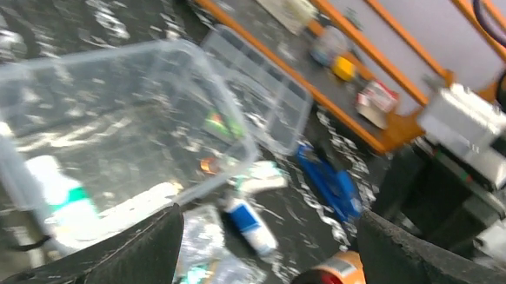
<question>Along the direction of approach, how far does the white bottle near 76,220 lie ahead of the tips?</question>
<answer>Roughly 91 mm ahead of the tips.</answer>
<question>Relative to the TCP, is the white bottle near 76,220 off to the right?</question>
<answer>no</answer>
